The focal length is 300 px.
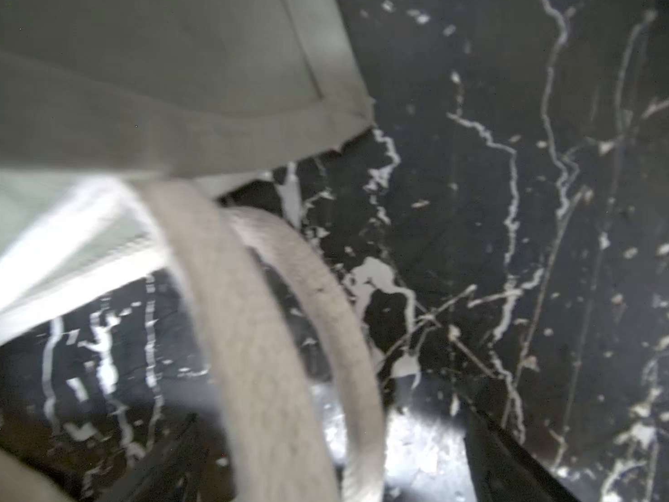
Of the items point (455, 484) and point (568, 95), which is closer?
point (568, 95)

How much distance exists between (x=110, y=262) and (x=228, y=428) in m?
0.087

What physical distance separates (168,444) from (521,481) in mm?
86

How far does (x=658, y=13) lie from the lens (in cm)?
7.5

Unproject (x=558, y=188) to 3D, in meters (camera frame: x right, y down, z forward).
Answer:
(0.063, -0.016, 0.084)

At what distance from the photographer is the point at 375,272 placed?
0.098 m

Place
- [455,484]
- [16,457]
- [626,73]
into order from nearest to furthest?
[626,73], [455,484], [16,457]

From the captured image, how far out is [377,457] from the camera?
9.6 cm

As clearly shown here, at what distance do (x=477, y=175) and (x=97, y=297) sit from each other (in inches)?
5.79

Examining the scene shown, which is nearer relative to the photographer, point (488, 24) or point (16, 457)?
point (488, 24)

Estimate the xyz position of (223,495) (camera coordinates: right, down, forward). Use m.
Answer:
(-0.045, 0.092, 0.122)

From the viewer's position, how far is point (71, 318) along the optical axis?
0.129m

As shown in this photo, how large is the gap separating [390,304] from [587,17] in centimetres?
8.9

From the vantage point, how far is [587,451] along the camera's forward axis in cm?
9.1

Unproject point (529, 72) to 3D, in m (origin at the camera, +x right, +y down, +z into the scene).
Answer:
(0.053, -0.045, 0.082)

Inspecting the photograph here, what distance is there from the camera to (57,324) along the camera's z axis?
0.131 metres

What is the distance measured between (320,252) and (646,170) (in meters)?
0.093

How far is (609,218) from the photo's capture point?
82 mm

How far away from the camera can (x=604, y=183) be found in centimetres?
8.2

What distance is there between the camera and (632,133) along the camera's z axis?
79mm

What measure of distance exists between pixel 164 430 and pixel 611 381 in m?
0.160

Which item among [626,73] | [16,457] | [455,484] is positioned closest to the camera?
[626,73]
